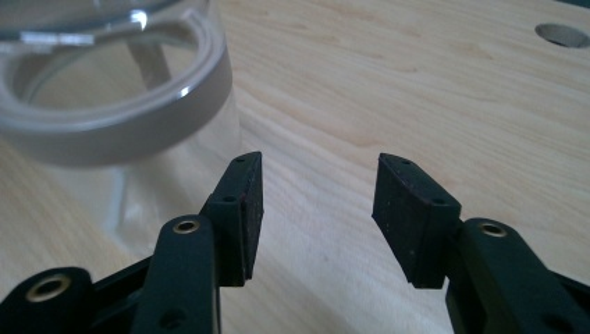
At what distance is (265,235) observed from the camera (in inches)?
6.24

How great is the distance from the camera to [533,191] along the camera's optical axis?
0.178 metres

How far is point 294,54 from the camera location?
0.878ft

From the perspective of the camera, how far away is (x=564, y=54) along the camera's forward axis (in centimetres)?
27.3

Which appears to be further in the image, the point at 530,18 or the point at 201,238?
the point at 530,18

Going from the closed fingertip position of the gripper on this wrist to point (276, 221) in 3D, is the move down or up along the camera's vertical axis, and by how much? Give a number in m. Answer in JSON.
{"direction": "down", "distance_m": 0.023}

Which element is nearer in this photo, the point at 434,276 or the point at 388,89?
the point at 434,276

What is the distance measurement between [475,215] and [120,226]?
0.637 feet

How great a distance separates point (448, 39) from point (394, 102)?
119 mm

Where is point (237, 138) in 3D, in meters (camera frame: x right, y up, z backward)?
(-0.037, 0.018, -0.194)

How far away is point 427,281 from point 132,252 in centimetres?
13.9

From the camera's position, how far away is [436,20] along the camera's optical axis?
313 millimetres

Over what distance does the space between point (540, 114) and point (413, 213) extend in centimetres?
21.6

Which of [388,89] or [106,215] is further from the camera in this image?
[388,89]

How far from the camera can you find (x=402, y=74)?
9.89 inches

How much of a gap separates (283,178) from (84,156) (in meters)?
0.111

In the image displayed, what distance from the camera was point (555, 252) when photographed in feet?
0.507

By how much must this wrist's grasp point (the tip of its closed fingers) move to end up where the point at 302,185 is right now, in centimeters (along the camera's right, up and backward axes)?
(-0.4, -0.5, -6.7)

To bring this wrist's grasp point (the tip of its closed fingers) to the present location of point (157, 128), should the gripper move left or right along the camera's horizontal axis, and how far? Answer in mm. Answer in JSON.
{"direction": "left", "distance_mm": 48}

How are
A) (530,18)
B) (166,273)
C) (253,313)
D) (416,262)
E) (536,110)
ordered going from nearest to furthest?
(166,273), (416,262), (253,313), (536,110), (530,18)

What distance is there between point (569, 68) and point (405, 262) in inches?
11.64

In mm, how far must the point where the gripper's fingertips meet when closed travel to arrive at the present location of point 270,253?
59

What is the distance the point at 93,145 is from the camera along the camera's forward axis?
8.3cm

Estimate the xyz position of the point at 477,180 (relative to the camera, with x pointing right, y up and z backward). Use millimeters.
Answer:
(112, -8, -183)

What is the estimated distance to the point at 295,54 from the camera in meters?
0.268

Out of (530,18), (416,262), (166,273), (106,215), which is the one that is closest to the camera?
(166,273)

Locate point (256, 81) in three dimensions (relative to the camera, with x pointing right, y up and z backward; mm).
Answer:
(-30, 69, -243)
